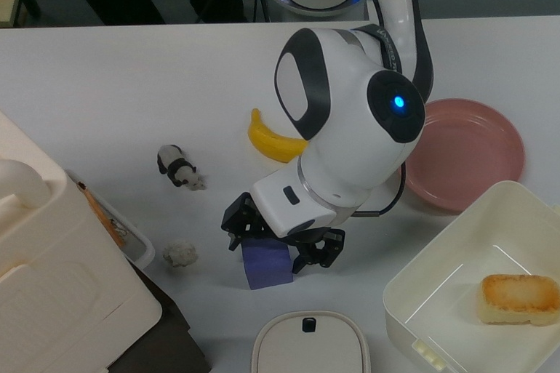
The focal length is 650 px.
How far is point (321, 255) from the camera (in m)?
0.86
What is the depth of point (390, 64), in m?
0.68
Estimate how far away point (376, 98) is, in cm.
59.5
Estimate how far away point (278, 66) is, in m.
0.67
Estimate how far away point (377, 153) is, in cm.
61.1
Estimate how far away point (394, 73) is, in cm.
61.6
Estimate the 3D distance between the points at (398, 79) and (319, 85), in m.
0.08
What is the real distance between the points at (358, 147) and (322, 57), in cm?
10.1
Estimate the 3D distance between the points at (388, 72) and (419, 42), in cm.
11.8
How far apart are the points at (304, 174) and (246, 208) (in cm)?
11.8
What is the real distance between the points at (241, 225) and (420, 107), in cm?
30.5
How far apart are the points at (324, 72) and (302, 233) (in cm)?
19.8
